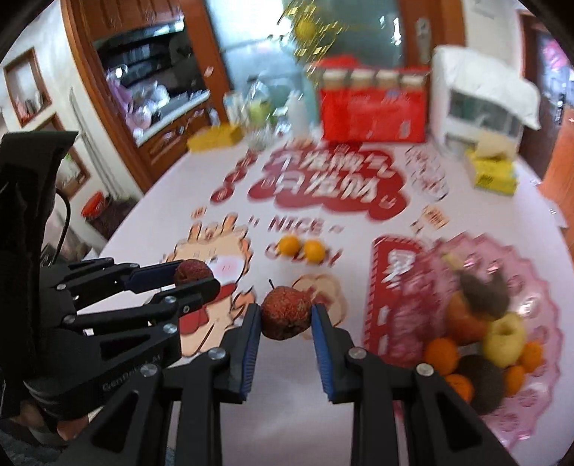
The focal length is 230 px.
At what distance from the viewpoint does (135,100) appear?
1286 mm

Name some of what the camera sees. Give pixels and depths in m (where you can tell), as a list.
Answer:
- pink scalloped fruit plate (542, 292)
- tablecloth (359, 224): 0.363 m
- yellow apple (505, 338)

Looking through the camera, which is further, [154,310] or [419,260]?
[419,260]

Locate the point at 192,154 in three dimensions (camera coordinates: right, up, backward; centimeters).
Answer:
(-32.2, 27.4, -70.8)

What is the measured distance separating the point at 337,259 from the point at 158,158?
1.495 metres

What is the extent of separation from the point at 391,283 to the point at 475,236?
0.199m

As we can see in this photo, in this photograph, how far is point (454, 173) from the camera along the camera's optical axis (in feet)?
1.375

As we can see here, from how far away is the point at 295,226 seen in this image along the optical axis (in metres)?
0.385

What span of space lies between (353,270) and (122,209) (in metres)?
1.518

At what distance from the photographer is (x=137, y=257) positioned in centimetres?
41.4

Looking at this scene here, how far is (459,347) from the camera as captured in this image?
0.188m

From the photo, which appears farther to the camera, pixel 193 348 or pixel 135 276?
pixel 193 348

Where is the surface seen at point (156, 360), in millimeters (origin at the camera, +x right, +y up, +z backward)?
(-57, -54, -75)

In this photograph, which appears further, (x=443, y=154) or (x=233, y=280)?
(x=443, y=154)

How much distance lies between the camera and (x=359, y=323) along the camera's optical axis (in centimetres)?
25.6

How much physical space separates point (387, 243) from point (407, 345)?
159 mm

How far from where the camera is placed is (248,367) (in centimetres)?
7.5

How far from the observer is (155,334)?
0.085 metres
